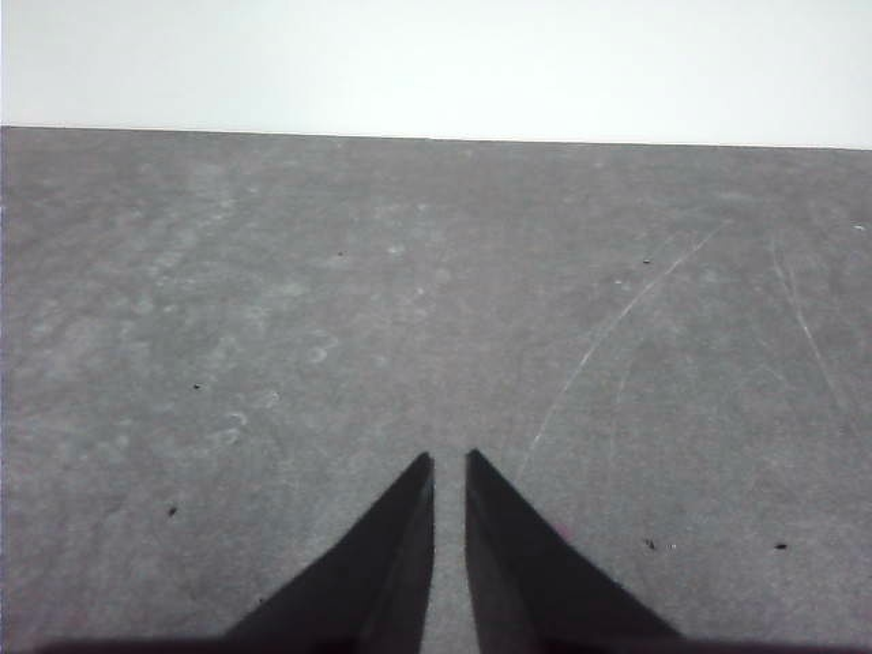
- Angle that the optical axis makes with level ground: 34 deg
